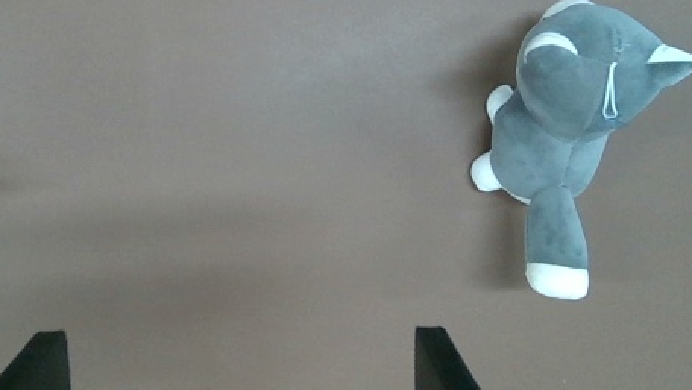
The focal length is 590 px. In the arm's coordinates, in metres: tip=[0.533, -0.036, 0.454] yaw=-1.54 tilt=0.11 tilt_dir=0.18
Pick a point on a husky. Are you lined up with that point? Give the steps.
Husky: at (574, 131)
Spot straight below the gripper: (275, 180)
Error right in the picture: about 0.263 m
Error up in the picture: about 0.050 m
Picture right, in the arm's axes = (cos(yaw), sin(yaw)) = (cos(-1.54), sin(-1.54)) = (0.031, -1.000)
Picture up, in the arm's axes = (-sin(yaw), cos(yaw)) = (1.000, 0.031)
Move = error right * picture right + error up * picture up = 0.263 * (0.031, -1.000) + 0.050 * (1.000, 0.031) = (0.058, -0.261) m
New position = tip + move = (0.533, -0.036) + (0.058, -0.261) = (0.591, -0.297) m
Distance to move = sqrt(0.058^2 + (-0.261)^2) = 0.267 m
Lined up (within 0.02 m)? 0.267 >= 0.02, so no
